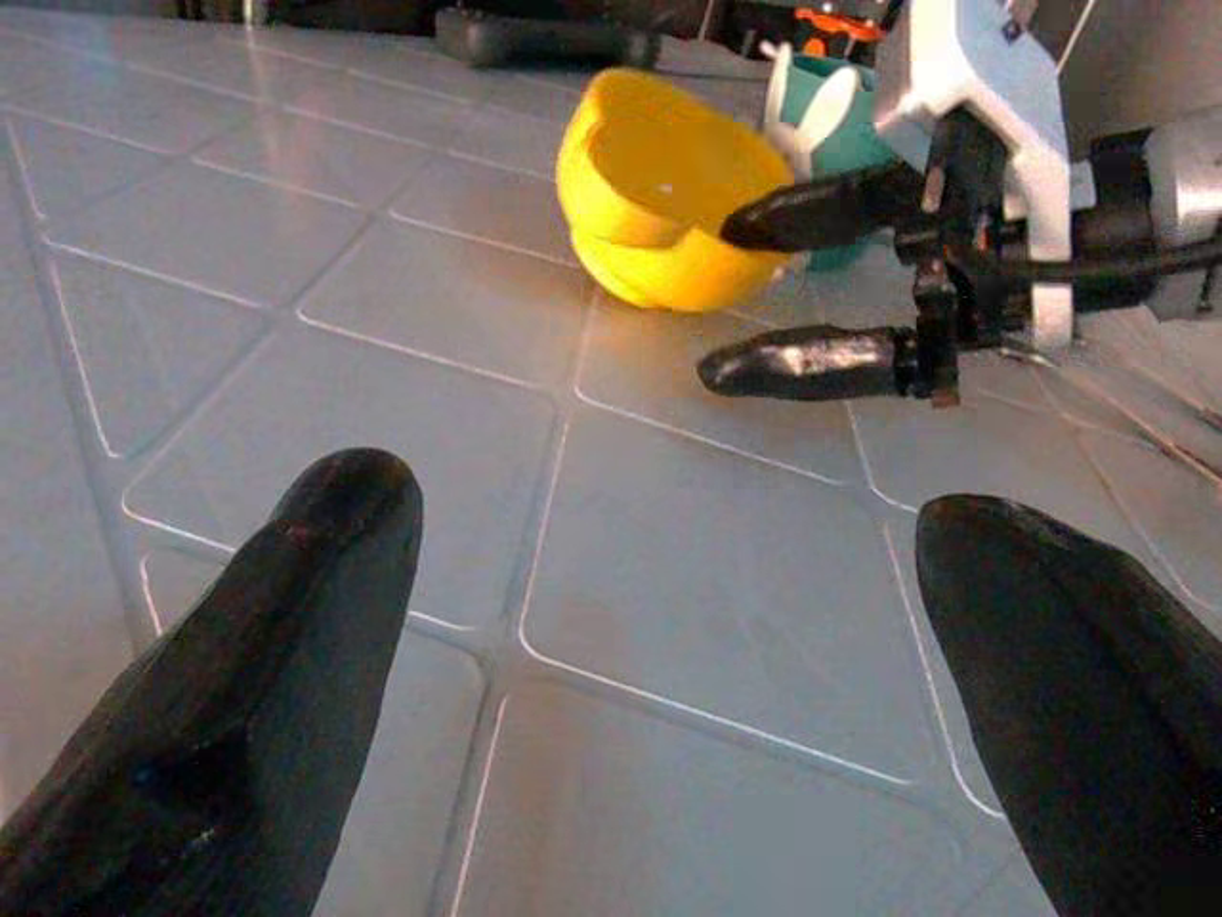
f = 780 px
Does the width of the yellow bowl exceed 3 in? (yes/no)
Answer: yes
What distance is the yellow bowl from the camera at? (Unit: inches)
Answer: 12.7 in
